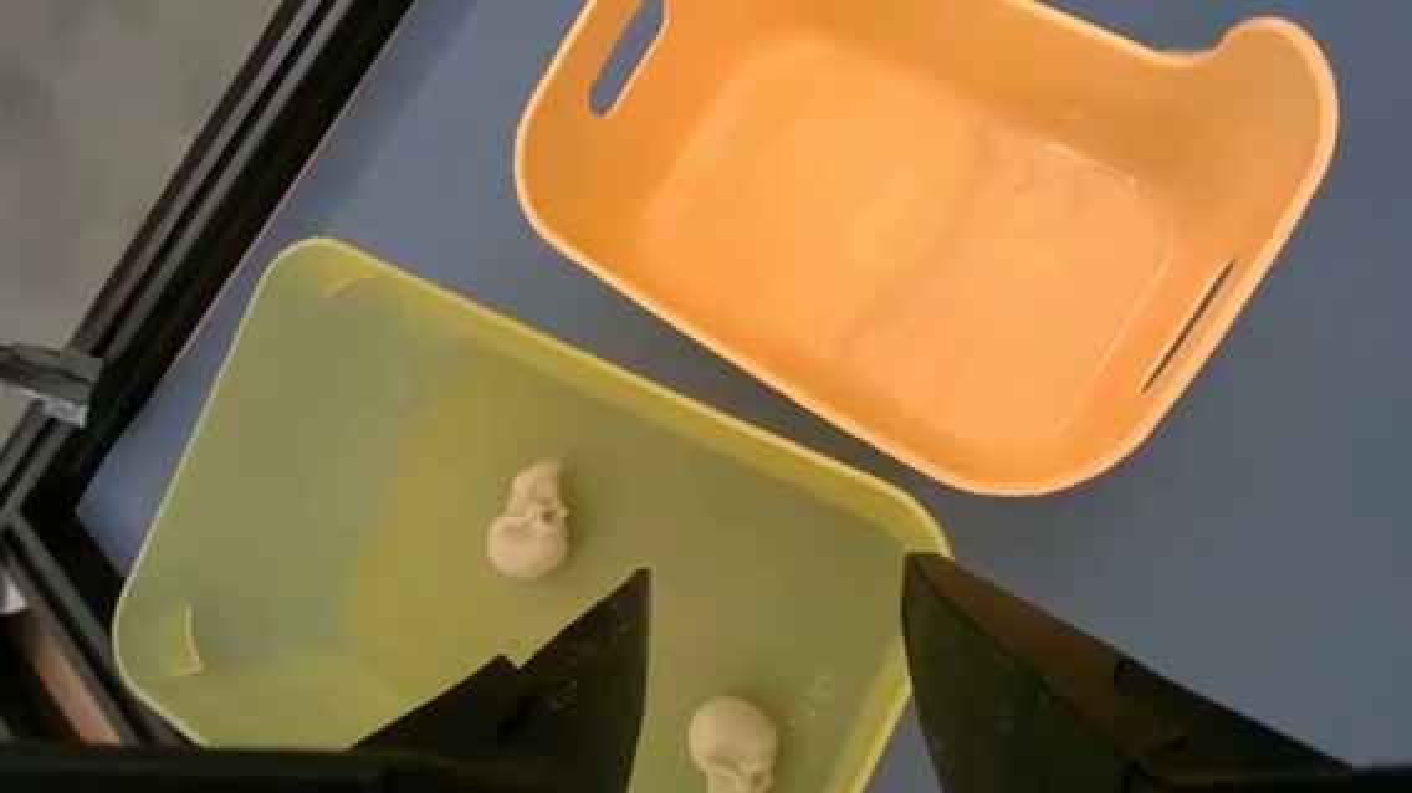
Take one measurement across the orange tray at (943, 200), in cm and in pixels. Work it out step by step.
Actual span ≈ 15.2 cm
Edges: (524, 209), (1265, 267)
Apparent span = √((1265 - 524)² + (267 - 209)²) = 743 px
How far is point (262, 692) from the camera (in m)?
0.231
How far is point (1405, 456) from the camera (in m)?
0.177
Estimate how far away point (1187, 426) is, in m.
0.192
